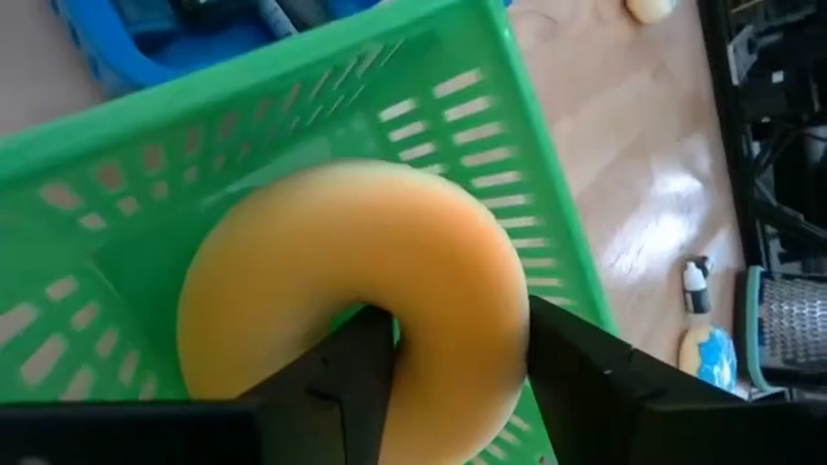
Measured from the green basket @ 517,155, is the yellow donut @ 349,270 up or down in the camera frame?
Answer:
down
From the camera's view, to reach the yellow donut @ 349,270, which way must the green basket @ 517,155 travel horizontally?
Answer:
left
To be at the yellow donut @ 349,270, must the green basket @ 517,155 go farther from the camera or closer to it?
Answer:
closer
